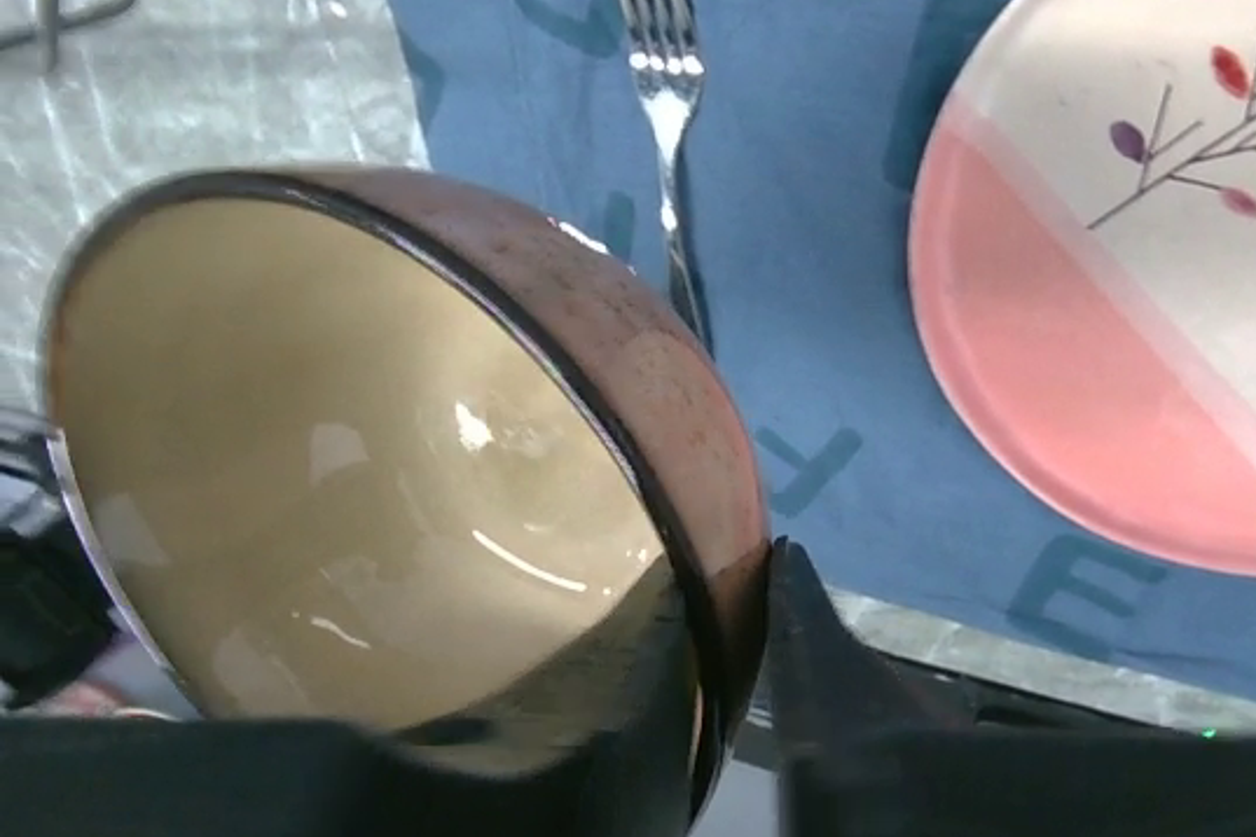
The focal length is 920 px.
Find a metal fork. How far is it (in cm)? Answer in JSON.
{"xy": [667, 68], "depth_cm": 27.5}
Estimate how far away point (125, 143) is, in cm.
39.0
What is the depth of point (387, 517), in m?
0.180
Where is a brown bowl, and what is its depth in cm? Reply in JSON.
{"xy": [370, 419], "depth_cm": 17.5}
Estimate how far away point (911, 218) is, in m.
0.267
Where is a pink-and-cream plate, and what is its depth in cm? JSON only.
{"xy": [1203, 234], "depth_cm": 24.5}
